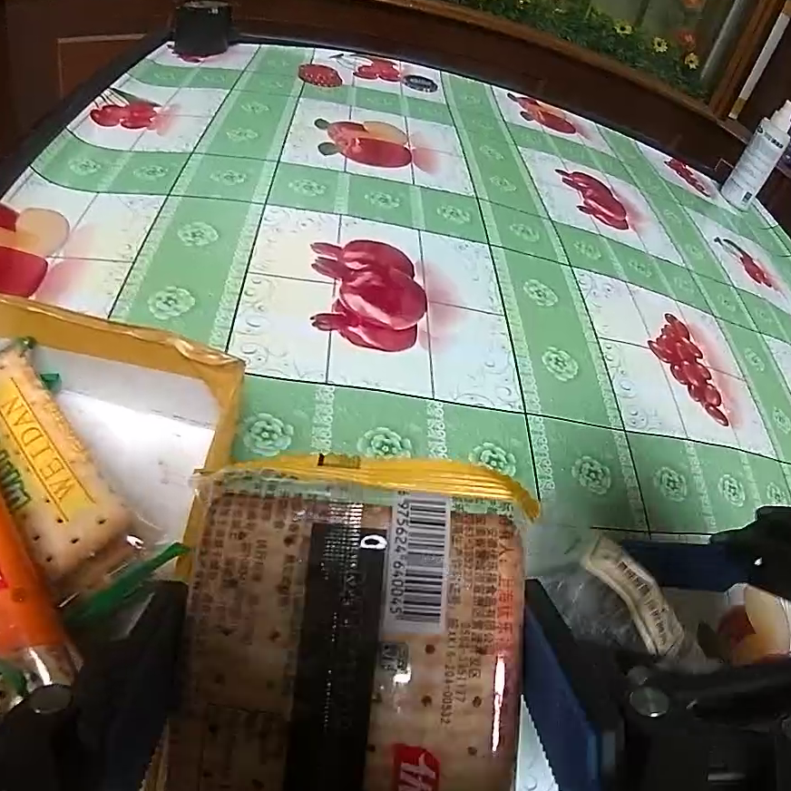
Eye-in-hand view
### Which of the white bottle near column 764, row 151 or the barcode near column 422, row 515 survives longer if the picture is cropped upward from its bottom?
The white bottle

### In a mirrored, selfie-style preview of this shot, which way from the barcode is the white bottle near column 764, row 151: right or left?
Left

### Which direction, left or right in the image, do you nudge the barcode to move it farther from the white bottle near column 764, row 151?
Left

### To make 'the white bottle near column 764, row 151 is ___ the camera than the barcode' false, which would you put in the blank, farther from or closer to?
Closer to

